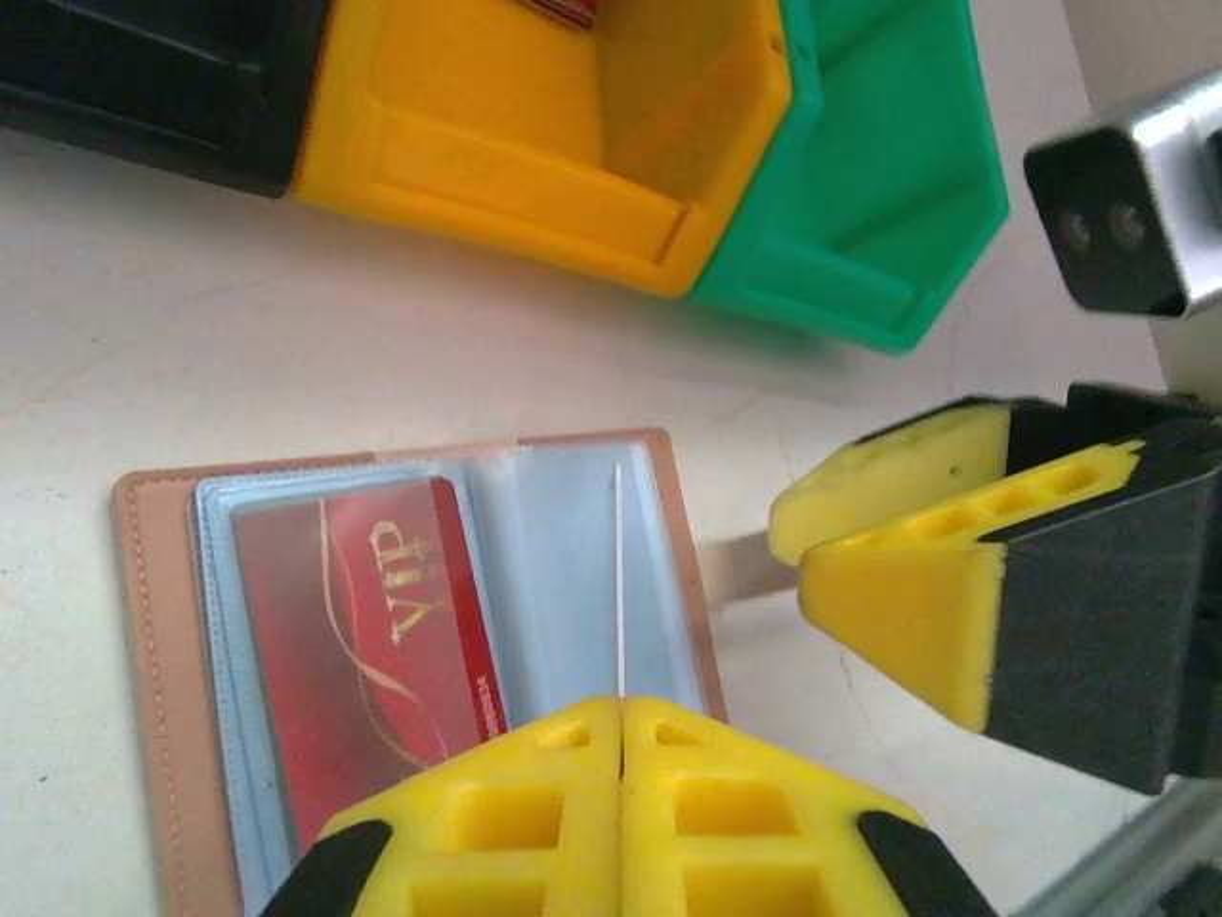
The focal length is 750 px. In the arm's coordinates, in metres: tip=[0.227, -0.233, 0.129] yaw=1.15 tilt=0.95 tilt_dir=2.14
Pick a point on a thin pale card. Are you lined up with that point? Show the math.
Thin pale card: at (621, 574)
Where the gripper would land if lowered straight down: (355, 715)
Error right in the image ~ 0.075 m
Error up in the image ~ 0.039 m
Image right, in the arm's axes = (cos(yaw), sin(yaw)) = (cos(1.15), sin(1.15)) = (0.408, 0.913)
Image up, in the arm's axes = (-sin(yaw), cos(yaw)) = (-0.913, 0.408)
Move = error right * image right + error up * image up = 0.075 * (0.408, 0.913) + 0.039 * (-0.913, 0.408) = (-0.005, 0.084) m
Target = tip + move = (0.227, -0.233) + (-0.005, 0.084) = (0.222, -0.149) m
Length of the move = sqrt((-0.005)**2 + 0.084**2) = 0.084 m
Lined up (within 0.02 m)? 0.084 >= 0.02, so no
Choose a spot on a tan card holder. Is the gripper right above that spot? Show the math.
Tan card holder: at (153, 631)
Where the gripper would land if lowered straight down: (355, 715)
Error right in the image ~ -0.043 m
Error up in the image ~ 0.018 m
Image right, in the arm's axes = (cos(yaw), sin(yaw)) = (cos(1.15), sin(1.15)) = (0.408, 0.913)
Image up, in the arm's axes = (-sin(yaw), cos(yaw)) = (-0.913, 0.408)
Move = error right * image right + error up * image up = -0.043 * (0.408, 0.913) + 0.018 * (-0.913, 0.408) = (-0.034, -0.032) m
Target = tip + move = (0.227, -0.233) + (-0.034, -0.032) = (0.193, -0.265) m
Length of the move = sqrt((-0.034)**2 + (-0.032)**2) = 0.047 m
Lined up (within 0.02 m)? 0.047 >= 0.02, so no
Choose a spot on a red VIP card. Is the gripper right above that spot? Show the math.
Red VIP card: at (373, 650)
Where the gripper would land if lowered straight down: (355, 715)
Error right in the image ~ 0.002 m
Error up in the image ~ 0.015 m
Image right, in the arm's axes = (cos(yaw), sin(yaw)) = (cos(1.15), sin(1.15)) = (0.408, 0.913)
Image up, in the arm's axes = (-sin(yaw), cos(yaw)) = (-0.913, 0.408)
Move = error right * image right + error up * image up = 0.002 * (0.408, 0.913) + 0.015 * (-0.913, 0.408) = (-0.013, 0.008) m
Target = tip + move = (0.227, -0.233) + (-0.013, 0.008) = (0.214, -0.225) m
Length of the move = sqrt((-0.013)**2 + 0.008**2) = 0.015 m
Lined up (within 0.02 m)? 0.015 < 0.02, so yes
